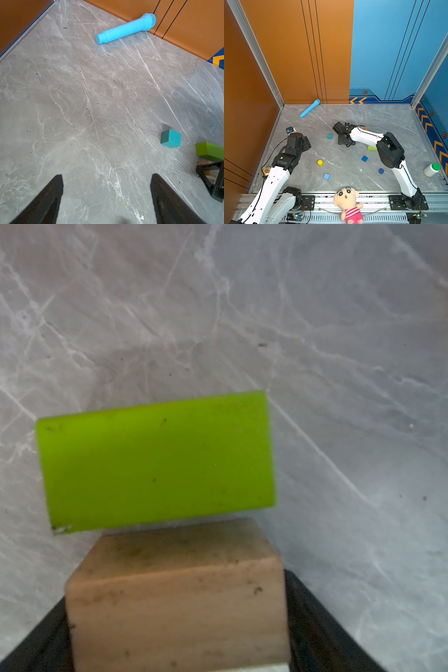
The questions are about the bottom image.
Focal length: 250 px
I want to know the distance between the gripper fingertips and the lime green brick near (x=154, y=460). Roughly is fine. Approximately 2 in.
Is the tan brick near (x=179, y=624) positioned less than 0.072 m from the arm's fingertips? Yes.
